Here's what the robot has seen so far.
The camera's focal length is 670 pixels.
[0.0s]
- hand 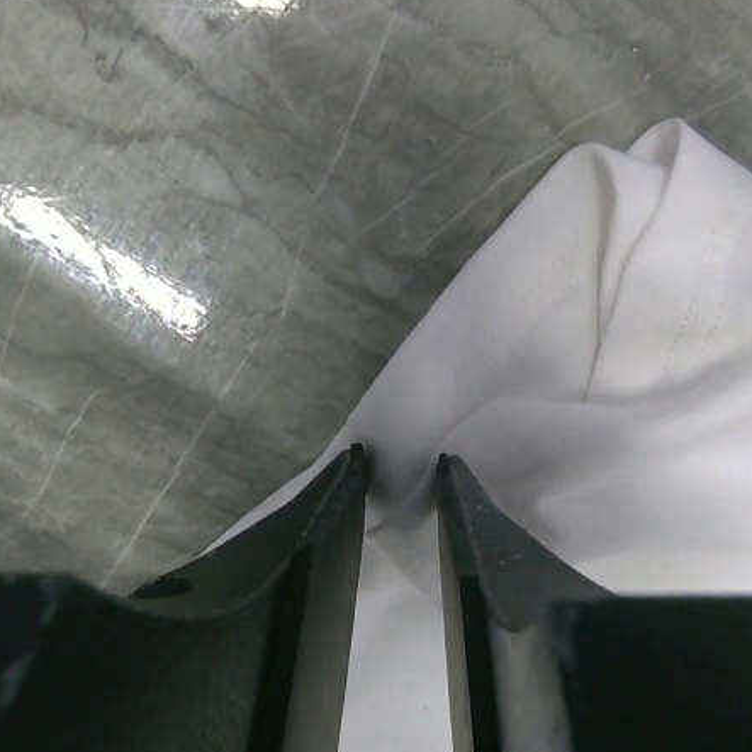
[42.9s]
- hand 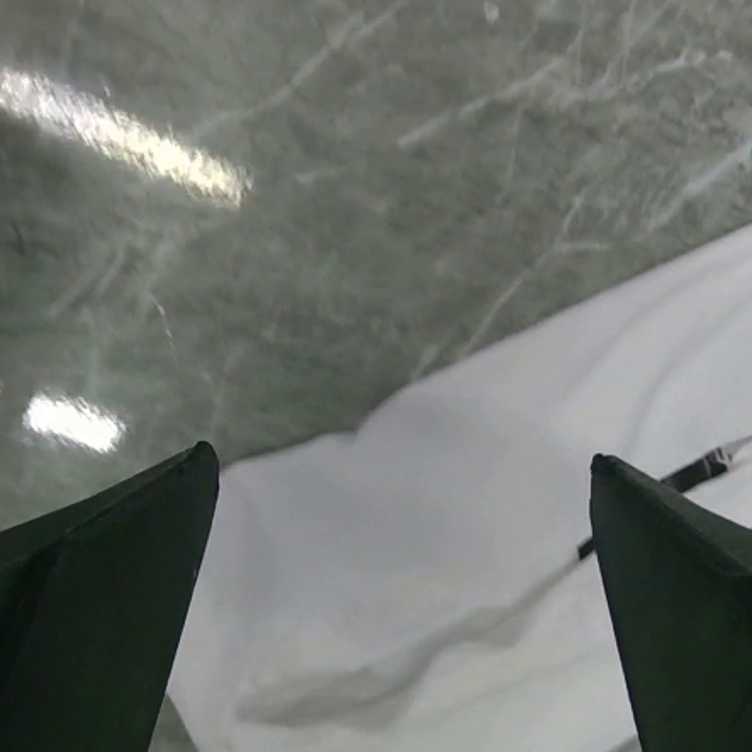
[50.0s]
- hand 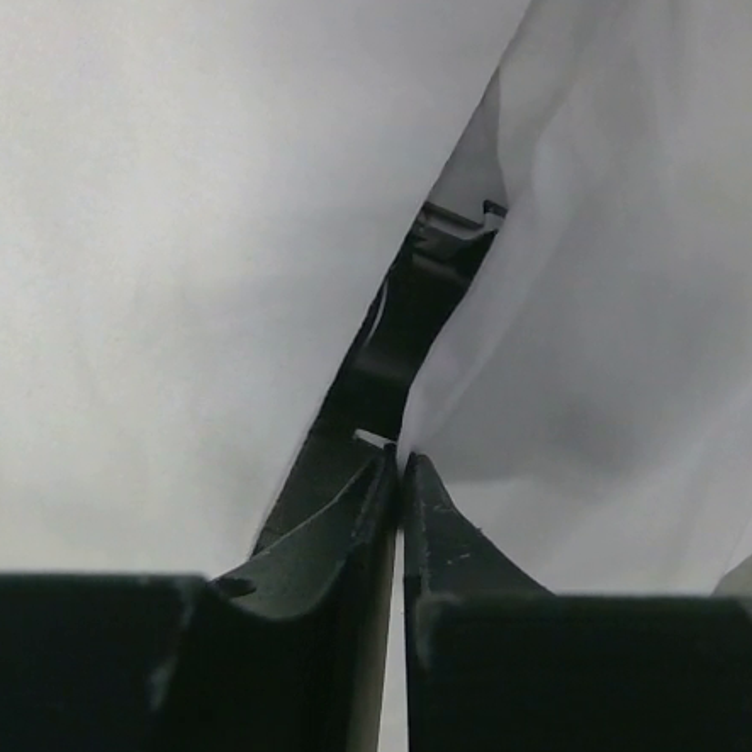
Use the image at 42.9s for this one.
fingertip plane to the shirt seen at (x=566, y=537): 7.3 centimeters.
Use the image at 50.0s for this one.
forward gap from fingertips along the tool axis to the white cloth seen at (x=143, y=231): 1.6 centimeters.
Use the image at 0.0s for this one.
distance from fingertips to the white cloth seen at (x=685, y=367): 7.0 centimeters.
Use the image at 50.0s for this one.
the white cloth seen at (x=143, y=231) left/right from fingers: Left 4.6 centimeters.
